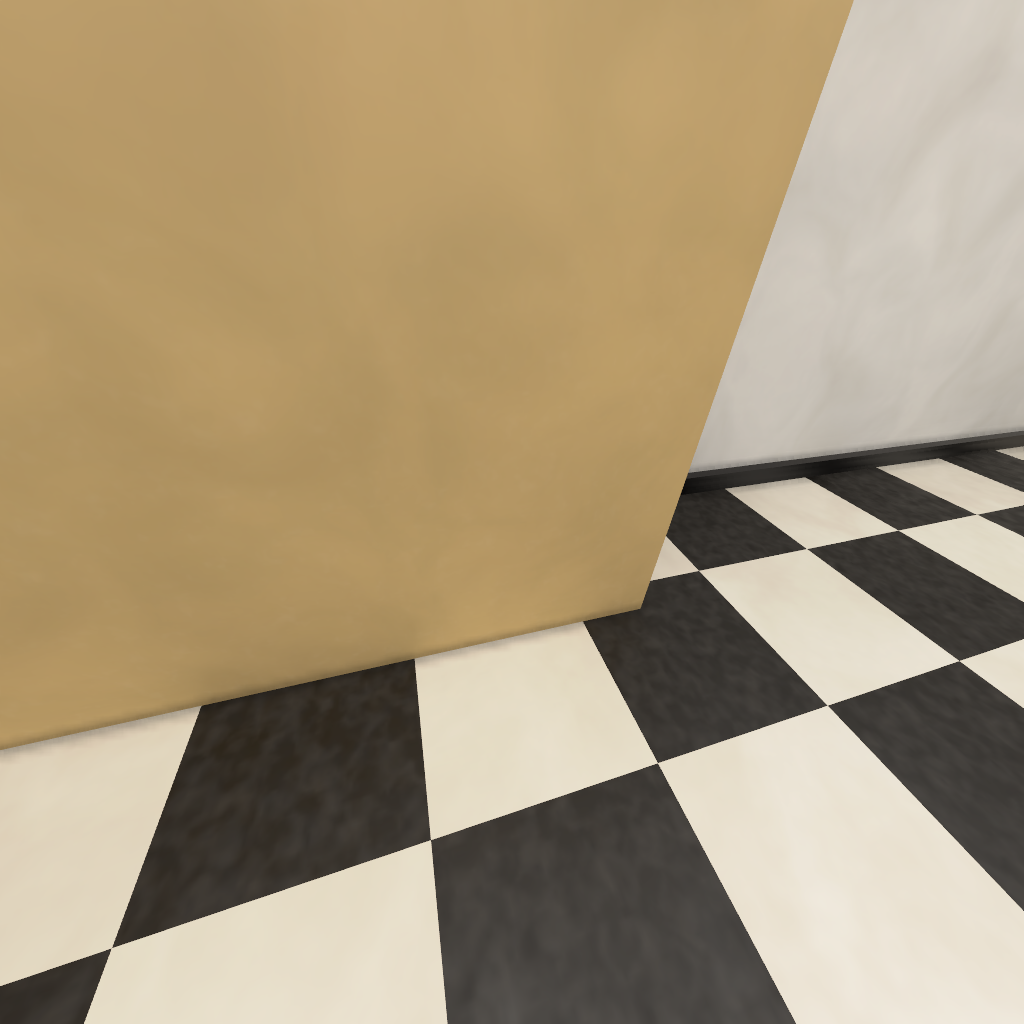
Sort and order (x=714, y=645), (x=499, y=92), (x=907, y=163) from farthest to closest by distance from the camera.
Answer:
(x=907, y=163)
(x=714, y=645)
(x=499, y=92)

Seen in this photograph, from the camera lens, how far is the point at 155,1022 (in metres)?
0.55

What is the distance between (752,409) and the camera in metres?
1.66

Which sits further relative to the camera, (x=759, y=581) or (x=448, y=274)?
(x=759, y=581)

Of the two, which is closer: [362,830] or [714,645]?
[362,830]

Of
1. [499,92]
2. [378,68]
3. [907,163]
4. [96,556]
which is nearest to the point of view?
[378,68]

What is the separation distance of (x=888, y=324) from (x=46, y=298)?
248.0 cm

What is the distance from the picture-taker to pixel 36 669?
2.413 ft

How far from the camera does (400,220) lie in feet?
1.65

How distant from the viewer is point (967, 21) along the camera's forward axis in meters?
1.06

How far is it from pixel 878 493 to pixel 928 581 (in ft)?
2.17

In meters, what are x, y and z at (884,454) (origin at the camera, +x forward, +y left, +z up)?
(2.031, -1.985, 0.306)

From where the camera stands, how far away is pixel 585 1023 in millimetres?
563

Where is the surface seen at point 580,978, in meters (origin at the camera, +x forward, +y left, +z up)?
(0.598, -0.107, -0.731)

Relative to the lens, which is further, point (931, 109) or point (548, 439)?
point (931, 109)

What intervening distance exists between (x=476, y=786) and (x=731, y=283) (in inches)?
43.15

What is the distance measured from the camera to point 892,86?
43.42 inches

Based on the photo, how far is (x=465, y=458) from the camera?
732 mm

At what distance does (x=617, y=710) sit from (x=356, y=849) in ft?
2.01

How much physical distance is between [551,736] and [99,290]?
42.39 inches

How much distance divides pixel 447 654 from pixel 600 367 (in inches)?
32.29

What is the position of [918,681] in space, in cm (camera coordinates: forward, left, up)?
(103.8, -110.7, -46.1)

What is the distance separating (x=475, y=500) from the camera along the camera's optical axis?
795 millimetres
